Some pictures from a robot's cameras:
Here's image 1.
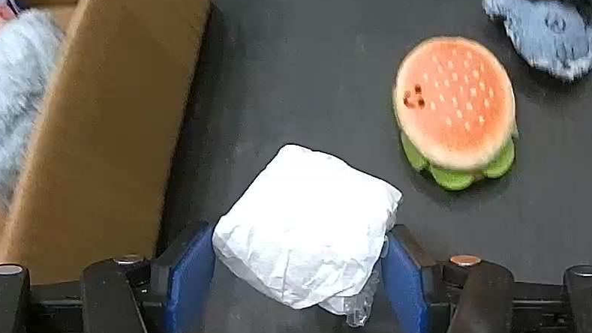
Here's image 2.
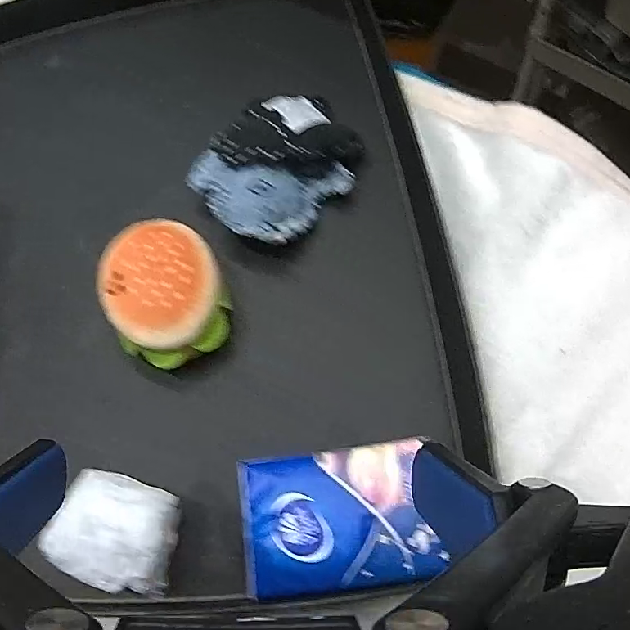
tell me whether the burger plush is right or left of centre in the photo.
Left.

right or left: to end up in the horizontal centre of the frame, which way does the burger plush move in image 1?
Left.

